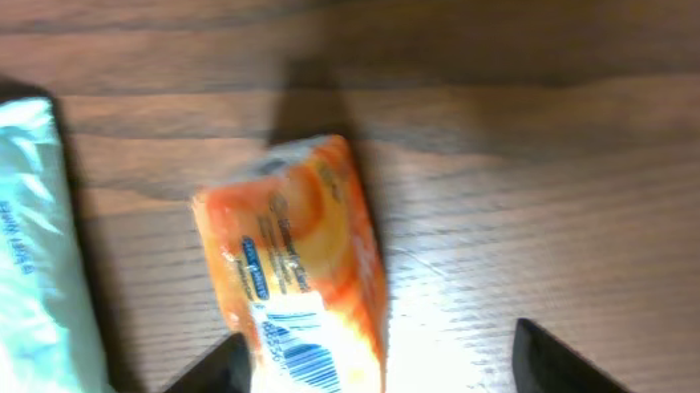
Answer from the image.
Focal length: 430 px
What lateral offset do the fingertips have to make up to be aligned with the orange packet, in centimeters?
Left by 1.7 centimetres.
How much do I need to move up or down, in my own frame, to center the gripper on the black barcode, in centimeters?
Up by 0.2 centimetres.
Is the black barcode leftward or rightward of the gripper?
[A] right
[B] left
B
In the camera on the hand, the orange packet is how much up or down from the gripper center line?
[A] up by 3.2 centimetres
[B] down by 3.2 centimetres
A
